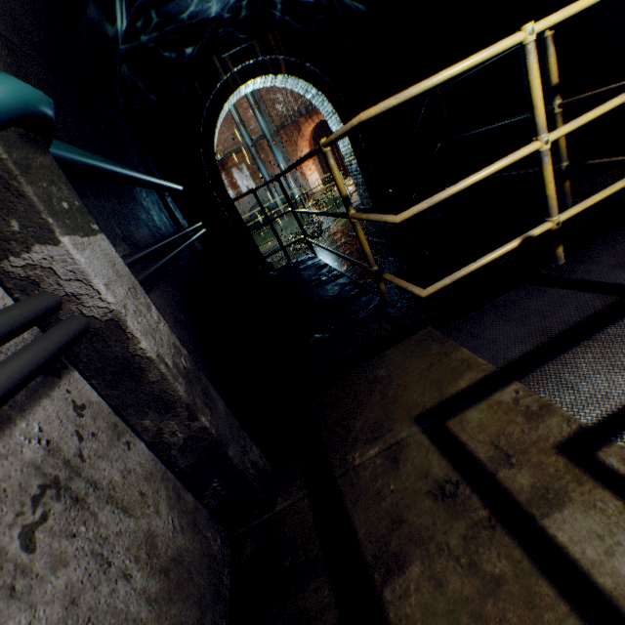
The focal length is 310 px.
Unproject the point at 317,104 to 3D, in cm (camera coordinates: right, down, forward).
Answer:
(13, -521, 784)

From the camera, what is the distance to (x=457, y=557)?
932 millimetres

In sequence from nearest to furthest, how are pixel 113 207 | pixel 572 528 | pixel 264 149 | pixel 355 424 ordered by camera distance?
pixel 572 528 → pixel 355 424 → pixel 113 207 → pixel 264 149

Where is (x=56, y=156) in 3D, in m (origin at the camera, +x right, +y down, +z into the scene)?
(-0.98, -0.60, 1.20)

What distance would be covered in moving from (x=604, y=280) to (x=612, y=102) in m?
0.97

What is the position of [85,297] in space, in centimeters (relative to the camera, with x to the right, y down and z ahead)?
(-66, -4, 92)

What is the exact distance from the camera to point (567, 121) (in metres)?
3.67

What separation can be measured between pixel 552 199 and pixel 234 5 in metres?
5.89

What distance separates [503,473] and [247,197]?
884 inches

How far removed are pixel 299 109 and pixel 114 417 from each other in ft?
71.7

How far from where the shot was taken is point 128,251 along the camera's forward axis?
1.82m

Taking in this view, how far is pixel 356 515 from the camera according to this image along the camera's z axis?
1169mm

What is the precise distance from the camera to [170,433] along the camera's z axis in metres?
1.11

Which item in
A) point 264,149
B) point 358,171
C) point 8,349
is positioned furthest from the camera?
point 264,149

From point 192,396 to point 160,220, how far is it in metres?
2.31

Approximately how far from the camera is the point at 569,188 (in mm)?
2598

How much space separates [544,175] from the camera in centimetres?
173

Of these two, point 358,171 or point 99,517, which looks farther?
point 358,171

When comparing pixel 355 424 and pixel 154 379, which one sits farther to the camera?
pixel 355 424

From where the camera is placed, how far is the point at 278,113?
1936 cm

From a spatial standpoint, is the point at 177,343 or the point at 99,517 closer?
the point at 99,517

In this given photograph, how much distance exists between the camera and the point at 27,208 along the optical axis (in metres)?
0.82

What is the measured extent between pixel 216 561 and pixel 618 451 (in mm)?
1409
